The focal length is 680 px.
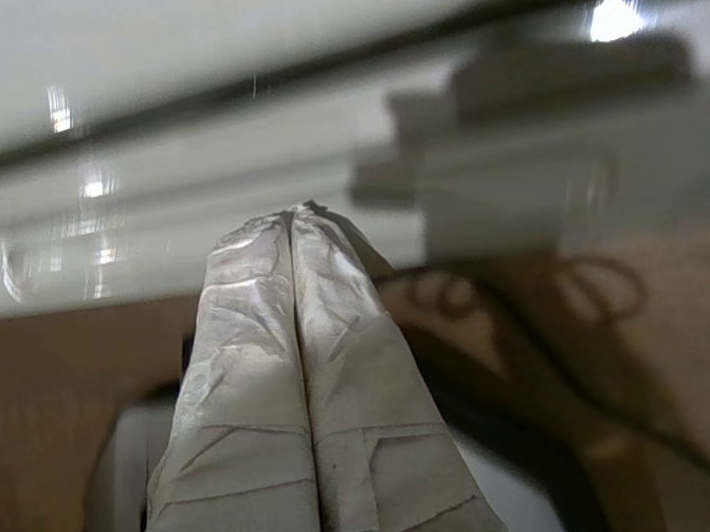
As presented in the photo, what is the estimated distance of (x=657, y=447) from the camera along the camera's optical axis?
0.748 metres

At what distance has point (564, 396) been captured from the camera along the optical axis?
2.480 feet

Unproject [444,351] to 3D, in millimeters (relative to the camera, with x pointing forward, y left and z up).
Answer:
(774, -93, -95)

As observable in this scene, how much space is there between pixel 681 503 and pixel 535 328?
0.231 metres

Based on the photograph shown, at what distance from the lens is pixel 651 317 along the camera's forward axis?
0.716 metres

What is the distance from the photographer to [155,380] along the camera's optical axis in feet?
2.919

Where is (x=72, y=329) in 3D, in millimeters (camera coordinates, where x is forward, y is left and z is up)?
(900, 394, -89)

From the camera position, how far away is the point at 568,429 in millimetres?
764

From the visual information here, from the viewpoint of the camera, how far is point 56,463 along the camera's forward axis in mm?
973

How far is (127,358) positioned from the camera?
0.888 m

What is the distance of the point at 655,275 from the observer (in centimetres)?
70.6

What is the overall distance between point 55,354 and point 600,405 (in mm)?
696

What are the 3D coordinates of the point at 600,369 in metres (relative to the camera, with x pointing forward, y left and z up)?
(0.742, -0.242, -0.106)

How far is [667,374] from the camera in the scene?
72.8cm
